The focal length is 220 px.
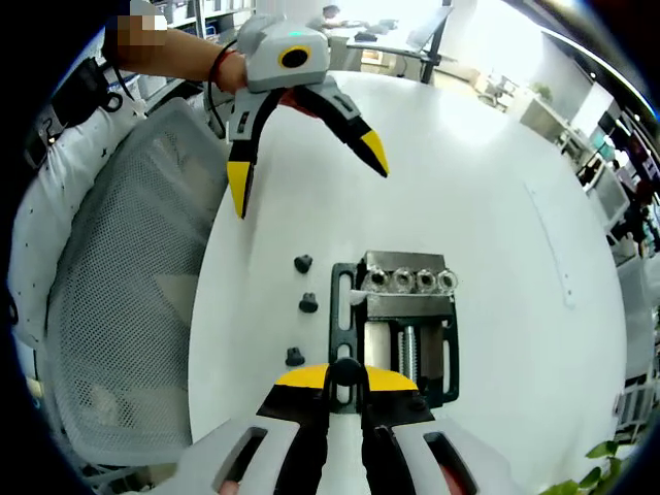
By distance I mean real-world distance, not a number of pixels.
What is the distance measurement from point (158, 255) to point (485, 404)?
439mm

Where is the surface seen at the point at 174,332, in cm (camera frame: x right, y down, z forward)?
(-20.0, 8.3, 19.8)

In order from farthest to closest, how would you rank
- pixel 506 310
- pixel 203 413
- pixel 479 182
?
pixel 479 182, pixel 506 310, pixel 203 413

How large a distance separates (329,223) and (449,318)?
6.63 inches

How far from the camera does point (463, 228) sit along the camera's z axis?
27.1cm

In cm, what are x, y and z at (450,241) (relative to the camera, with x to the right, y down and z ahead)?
(14.1, -2.8, 26.0)

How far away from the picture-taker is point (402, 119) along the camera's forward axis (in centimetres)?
37.4

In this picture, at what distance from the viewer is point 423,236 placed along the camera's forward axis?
10.23 inches

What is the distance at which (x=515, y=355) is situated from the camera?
0.204 metres

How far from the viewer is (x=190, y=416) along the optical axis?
156 mm

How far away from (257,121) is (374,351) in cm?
23.4

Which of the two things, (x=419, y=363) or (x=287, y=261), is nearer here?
(x=419, y=363)

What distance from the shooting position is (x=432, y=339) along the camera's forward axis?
7.19 inches

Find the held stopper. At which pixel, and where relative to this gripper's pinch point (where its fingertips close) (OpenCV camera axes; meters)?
(344, 369), offset (-0.002, 0.002, -0.005)

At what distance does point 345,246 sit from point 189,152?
0.873 ft

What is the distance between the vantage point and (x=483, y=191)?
309 millimetres

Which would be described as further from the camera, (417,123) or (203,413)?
(417,123)

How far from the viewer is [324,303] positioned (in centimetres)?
22.0
